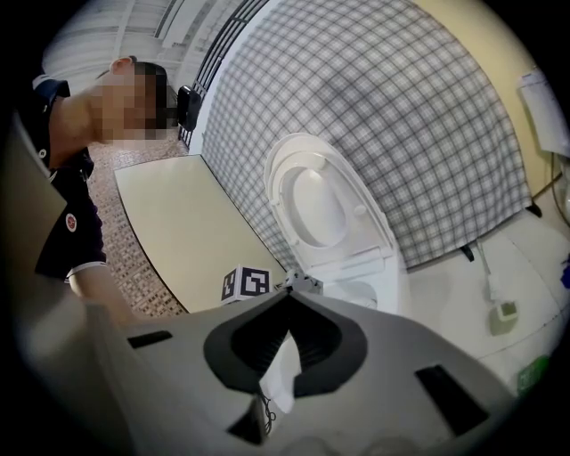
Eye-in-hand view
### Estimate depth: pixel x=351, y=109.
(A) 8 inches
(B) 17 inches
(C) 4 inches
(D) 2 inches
(B) 17 inches

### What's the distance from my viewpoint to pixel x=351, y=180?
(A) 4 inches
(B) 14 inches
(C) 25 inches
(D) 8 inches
(B) 14 inches

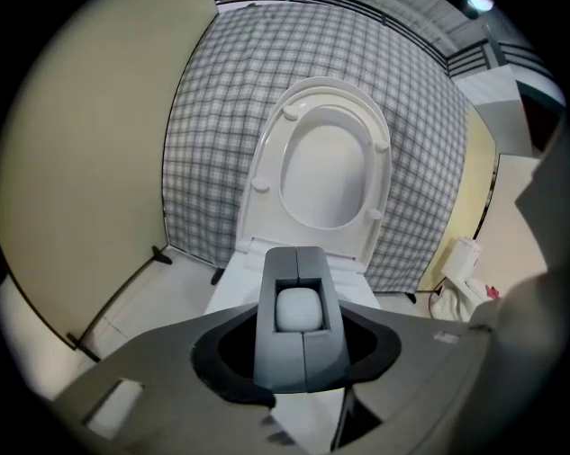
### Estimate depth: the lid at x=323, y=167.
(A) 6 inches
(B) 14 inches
(B) 14 inches

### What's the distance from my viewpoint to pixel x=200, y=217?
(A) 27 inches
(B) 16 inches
(A) 27 inches

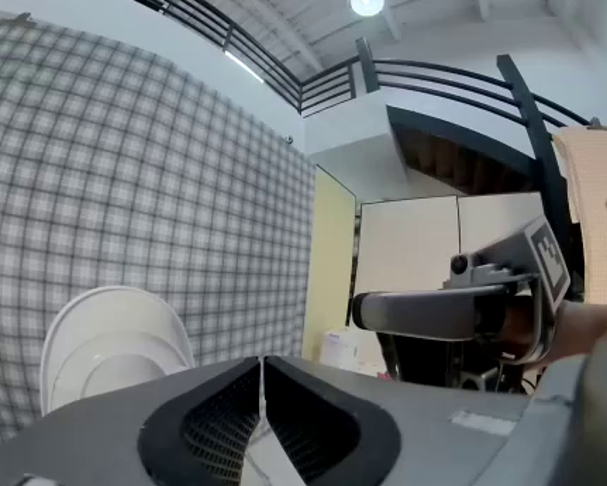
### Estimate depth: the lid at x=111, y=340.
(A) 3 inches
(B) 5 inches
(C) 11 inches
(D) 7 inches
(C) 11 inches

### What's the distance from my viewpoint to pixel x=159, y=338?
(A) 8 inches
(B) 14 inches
(B) 14 inches

